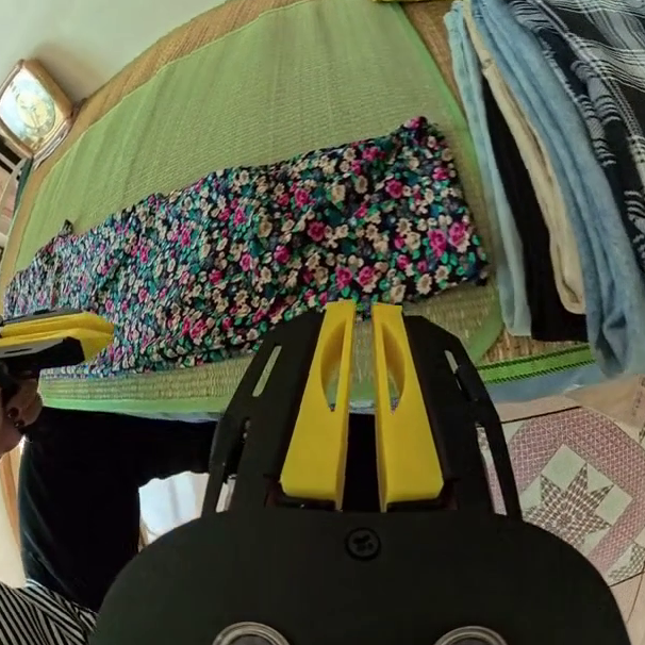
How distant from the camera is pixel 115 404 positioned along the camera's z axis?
0.334 meters

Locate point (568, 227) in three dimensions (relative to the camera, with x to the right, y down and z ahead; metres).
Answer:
(0.142, -0.056, 0.129)

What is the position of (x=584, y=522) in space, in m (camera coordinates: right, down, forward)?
(0.828, 0.677, 0.594)

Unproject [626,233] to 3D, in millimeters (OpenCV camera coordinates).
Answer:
(141, -42, 88)

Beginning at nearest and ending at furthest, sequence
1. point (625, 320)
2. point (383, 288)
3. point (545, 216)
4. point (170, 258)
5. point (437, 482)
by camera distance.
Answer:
point (437, 482)
point (625, 320)
point (545, 216)
point (383, 288)
point (170, 258)

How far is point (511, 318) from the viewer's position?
0.194 m

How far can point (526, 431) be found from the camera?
0.734m

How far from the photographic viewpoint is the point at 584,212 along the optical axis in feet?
0.368

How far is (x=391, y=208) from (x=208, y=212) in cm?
21.2

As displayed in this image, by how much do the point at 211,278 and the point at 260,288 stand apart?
64mm

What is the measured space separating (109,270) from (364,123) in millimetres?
399

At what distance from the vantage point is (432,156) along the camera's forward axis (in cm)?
24.0

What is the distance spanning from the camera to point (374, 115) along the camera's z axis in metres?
0.286

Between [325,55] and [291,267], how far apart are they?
0.353 m

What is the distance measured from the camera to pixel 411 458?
0.065 meters

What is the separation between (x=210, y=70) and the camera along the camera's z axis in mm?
442

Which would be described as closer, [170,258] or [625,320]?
[625,320]

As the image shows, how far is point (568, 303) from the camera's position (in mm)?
139

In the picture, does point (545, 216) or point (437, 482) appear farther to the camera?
point (545, 216)

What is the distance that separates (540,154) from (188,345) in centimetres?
34.3

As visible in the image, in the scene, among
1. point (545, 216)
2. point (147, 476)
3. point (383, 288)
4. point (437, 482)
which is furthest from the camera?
point (147, 476)

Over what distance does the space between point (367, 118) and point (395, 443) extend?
342mm

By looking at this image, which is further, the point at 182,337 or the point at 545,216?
the point at 182,337
